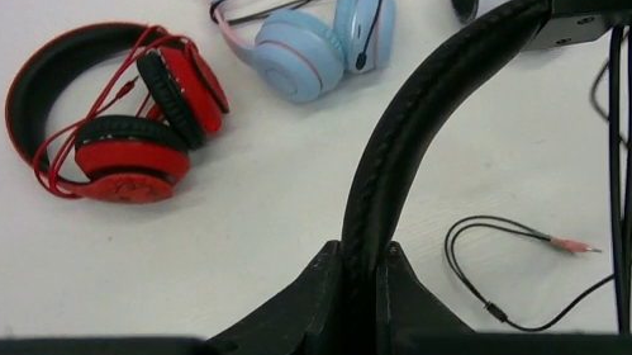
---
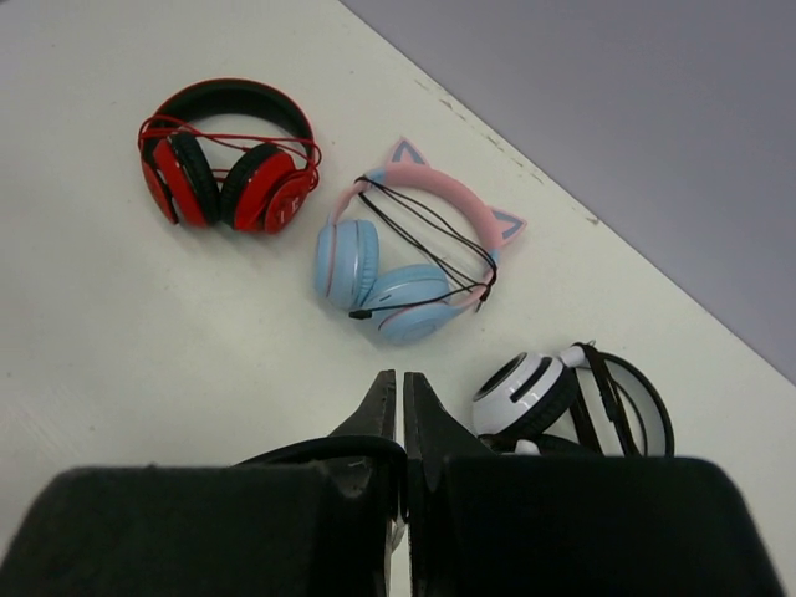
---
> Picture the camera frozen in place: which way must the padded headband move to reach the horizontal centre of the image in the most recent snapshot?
right
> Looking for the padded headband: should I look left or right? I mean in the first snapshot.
left
